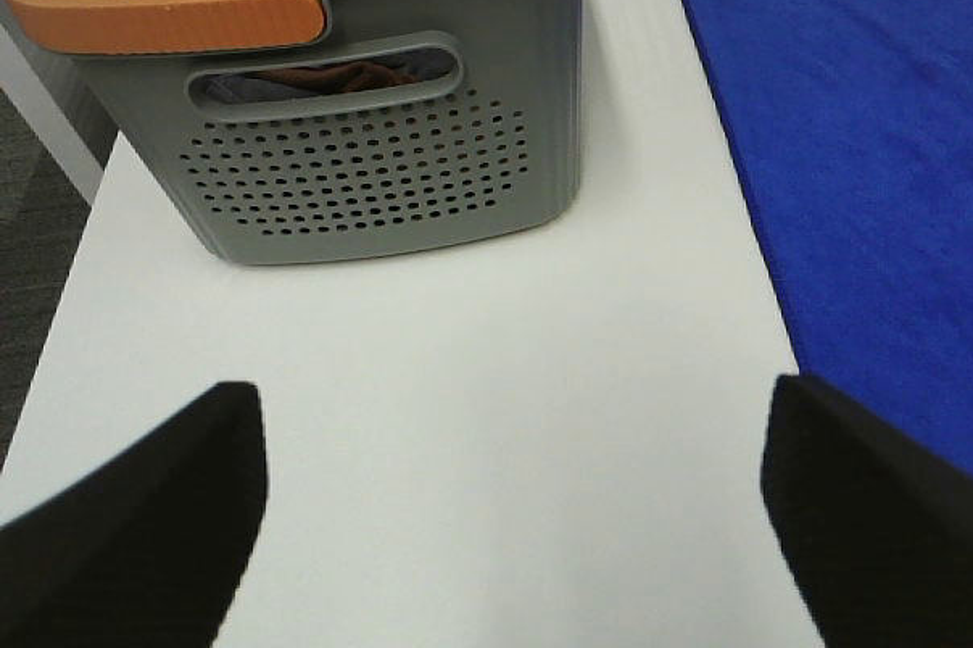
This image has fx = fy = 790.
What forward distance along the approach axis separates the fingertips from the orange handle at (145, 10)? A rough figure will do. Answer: ~9 inches.
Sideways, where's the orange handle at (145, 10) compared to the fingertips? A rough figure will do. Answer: 5 inches left.
